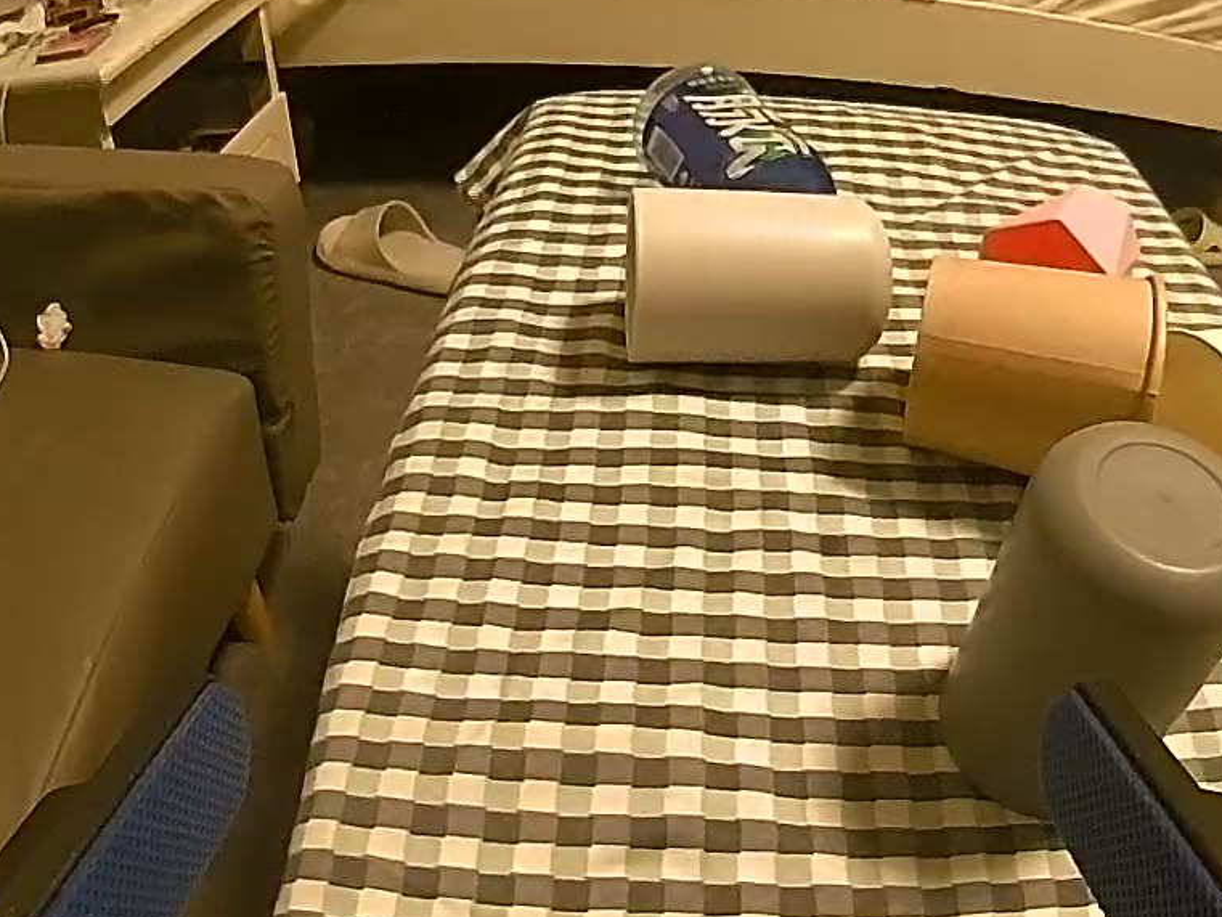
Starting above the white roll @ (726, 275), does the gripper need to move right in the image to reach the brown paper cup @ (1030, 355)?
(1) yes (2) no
1
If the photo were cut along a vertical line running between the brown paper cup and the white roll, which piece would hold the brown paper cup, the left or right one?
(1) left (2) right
2
